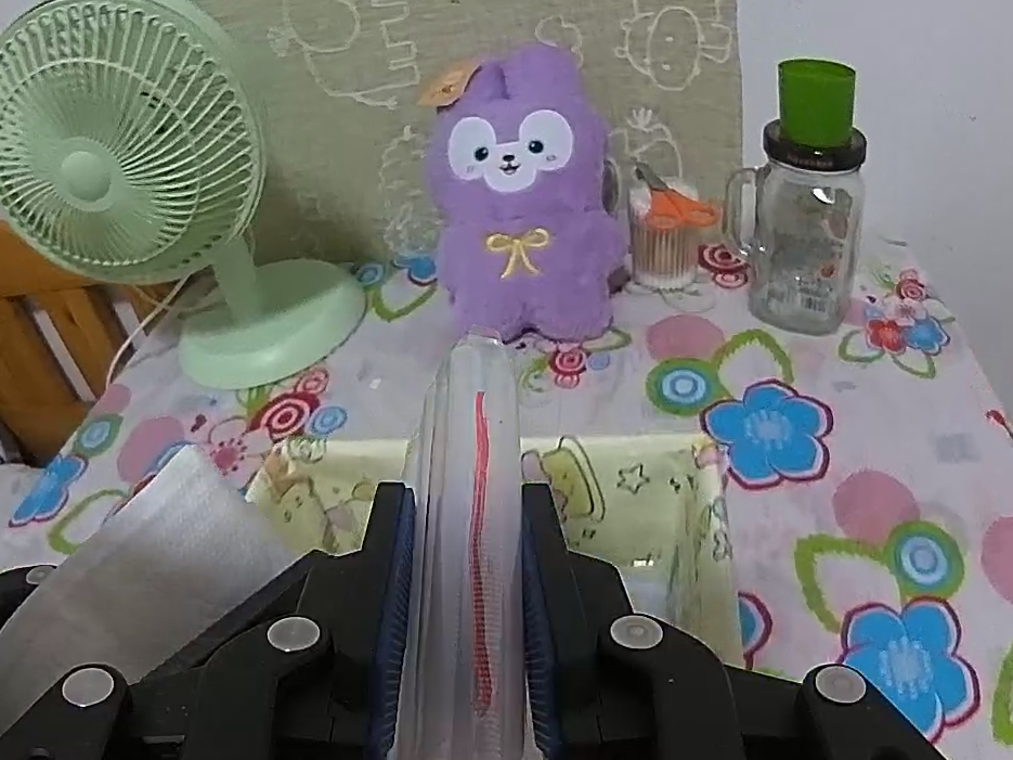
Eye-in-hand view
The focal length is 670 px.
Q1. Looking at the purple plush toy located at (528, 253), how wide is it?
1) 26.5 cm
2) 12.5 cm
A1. 2

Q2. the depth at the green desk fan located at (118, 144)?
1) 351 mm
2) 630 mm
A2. 1

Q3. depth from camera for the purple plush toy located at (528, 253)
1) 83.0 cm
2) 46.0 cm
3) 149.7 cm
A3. 2

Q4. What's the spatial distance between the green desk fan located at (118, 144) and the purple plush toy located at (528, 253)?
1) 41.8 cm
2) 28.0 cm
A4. 2

